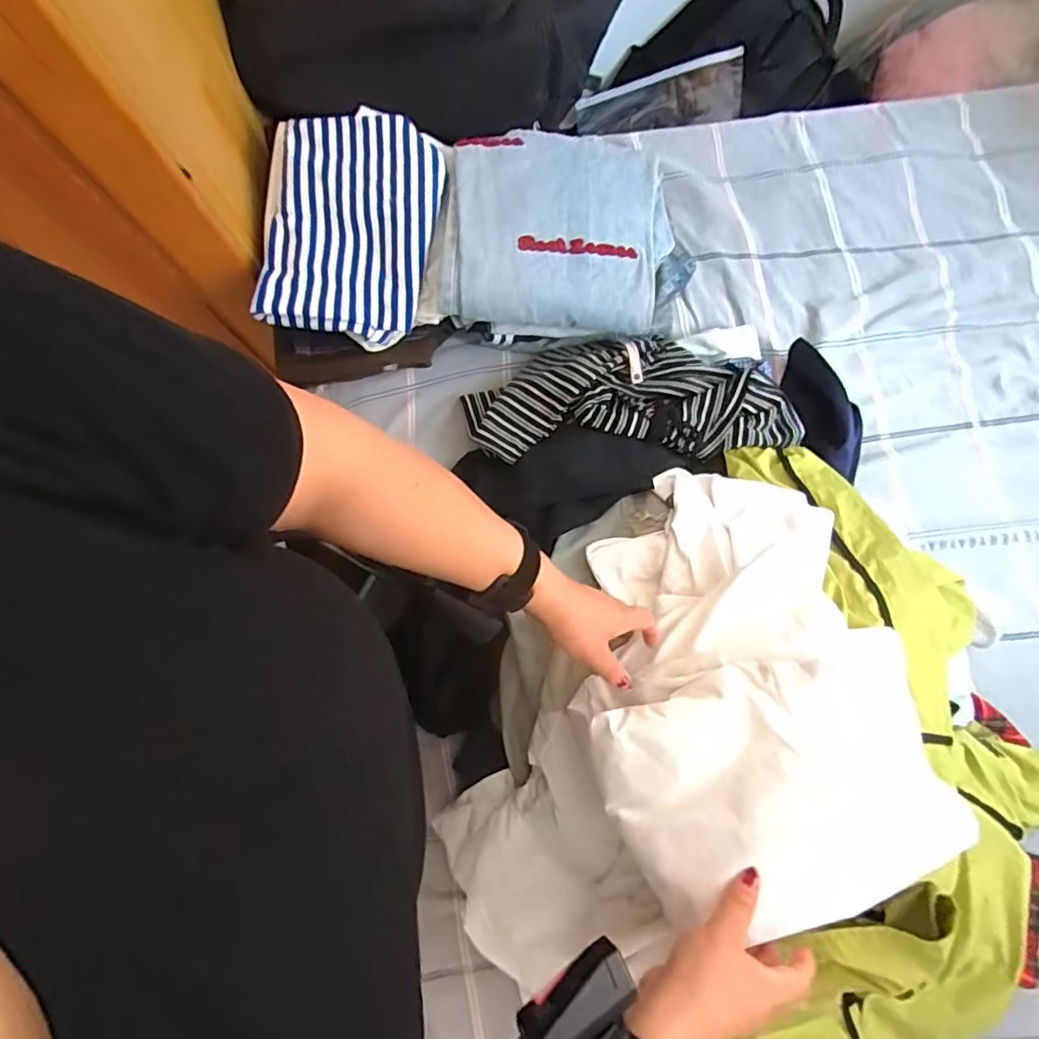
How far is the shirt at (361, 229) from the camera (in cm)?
71.3
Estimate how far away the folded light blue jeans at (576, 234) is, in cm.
73.8
